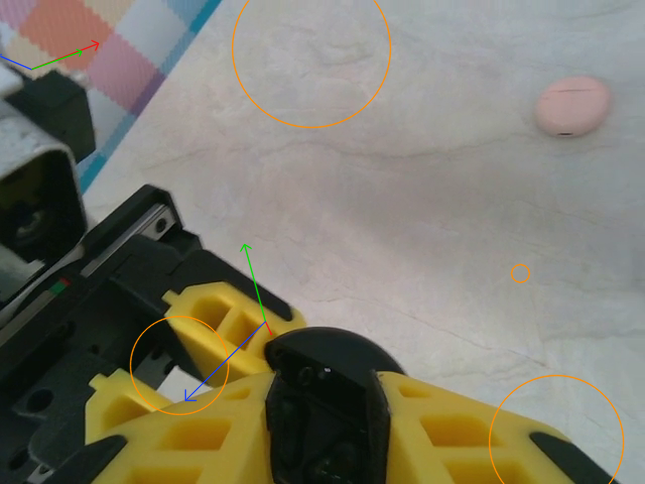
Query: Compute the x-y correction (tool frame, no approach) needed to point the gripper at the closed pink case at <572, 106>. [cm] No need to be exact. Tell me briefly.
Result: That's 20 cm to the right and 3 cm up.
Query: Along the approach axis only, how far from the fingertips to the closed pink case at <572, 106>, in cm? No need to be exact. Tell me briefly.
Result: Approx. 25 cm.
